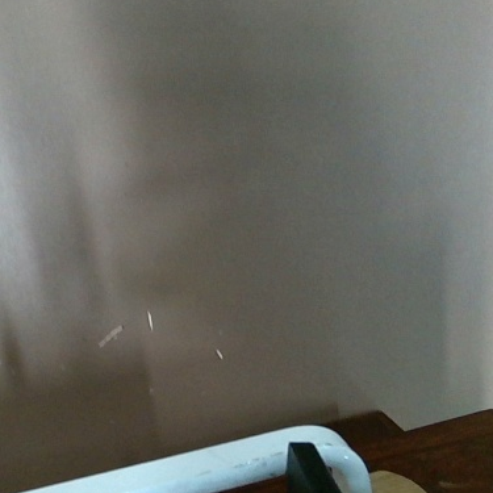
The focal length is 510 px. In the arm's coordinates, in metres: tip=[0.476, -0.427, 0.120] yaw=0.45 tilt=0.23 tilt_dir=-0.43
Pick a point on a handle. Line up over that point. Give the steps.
Handle: pixel (180, 479)
Where the gripper would land: (139, 456)
Error right in the image ≈ 0.012 m
Error up in the image ≈ -0.001 m
Image right, in the arm's axes = (cos(yaw), sin(yaw)) = (cos(0.45), sin(0.45)) = (0.900, 0.435)
Image up, in the arm's axes = (-sin(yaw), cos(yaw)) = (-0.435, 0.900)
Move = error right · image right + error up · image up = 0.012 · (0.900, 0.435) + (-0.001) · (-0.435, 0.900) = (0.011, 0.004) m
New position = tip + move = (0.476, -0.427) + (0.011, 0.004) = (0.487, -0.423) m
Distance to move = √(0.011² + 0.004²) = 0.012 m
Lined up before the move (within 0.02 m)? 0.012 < 0.02, so yes
